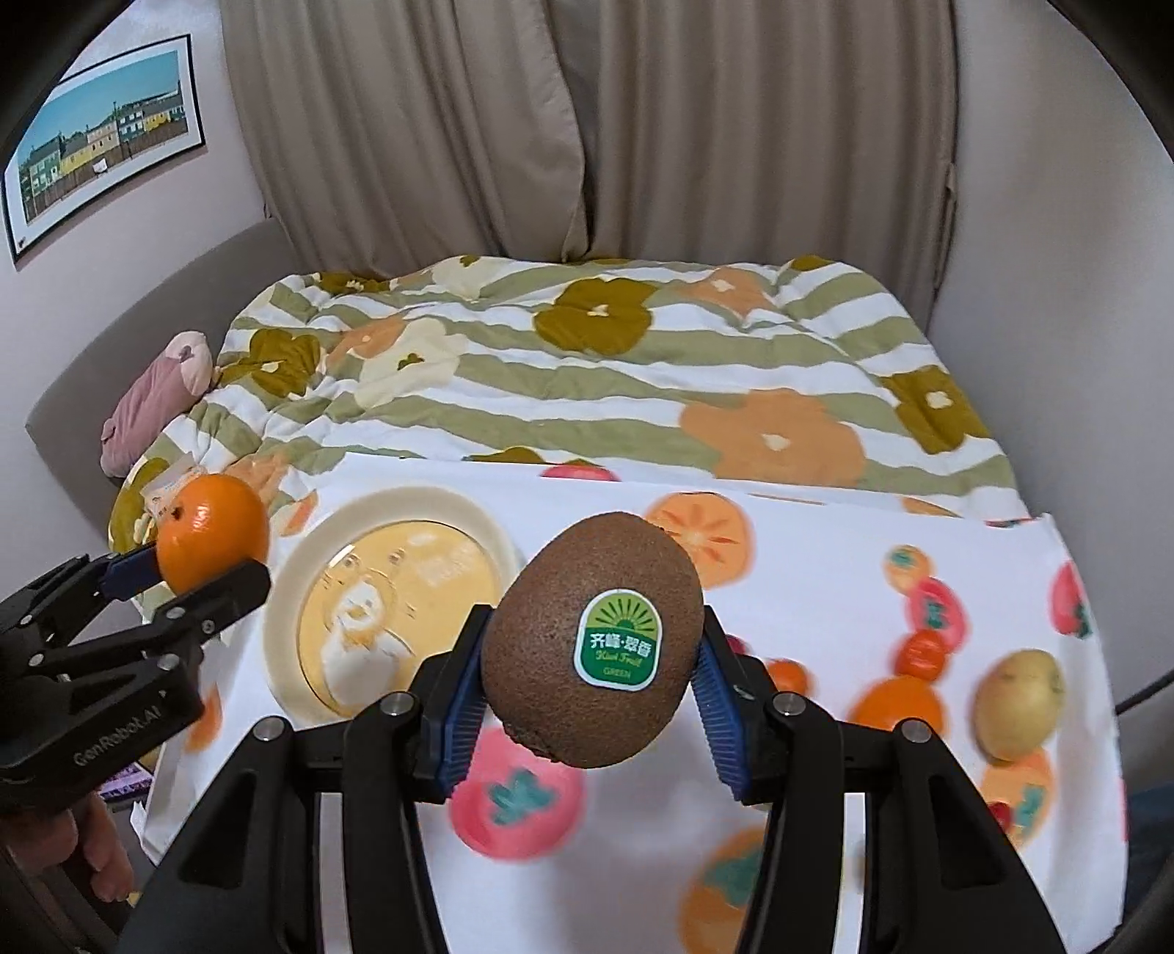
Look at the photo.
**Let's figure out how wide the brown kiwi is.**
4.6 cm.

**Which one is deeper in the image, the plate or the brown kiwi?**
The plate.

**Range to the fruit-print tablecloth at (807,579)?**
28.0 cm.

